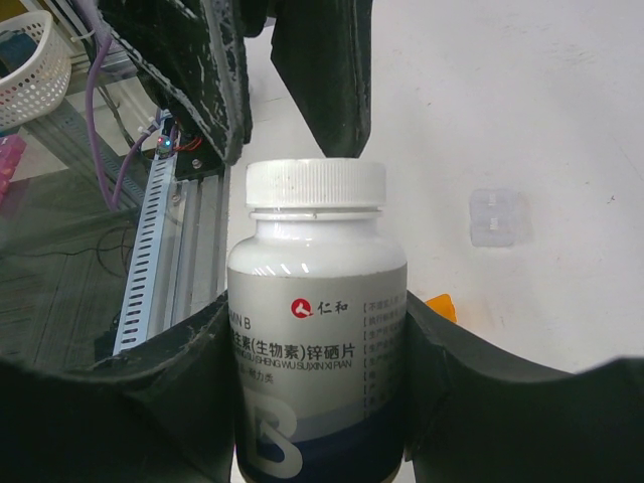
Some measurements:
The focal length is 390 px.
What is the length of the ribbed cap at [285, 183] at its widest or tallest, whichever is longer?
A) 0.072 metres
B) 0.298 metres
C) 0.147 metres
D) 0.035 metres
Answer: D
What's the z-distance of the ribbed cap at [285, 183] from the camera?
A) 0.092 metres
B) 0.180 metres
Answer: A
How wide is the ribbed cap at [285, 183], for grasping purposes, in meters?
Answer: 0.011 metres
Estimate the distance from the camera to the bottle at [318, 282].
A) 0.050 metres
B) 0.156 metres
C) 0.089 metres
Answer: C
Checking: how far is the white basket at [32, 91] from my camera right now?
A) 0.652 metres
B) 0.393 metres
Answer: A
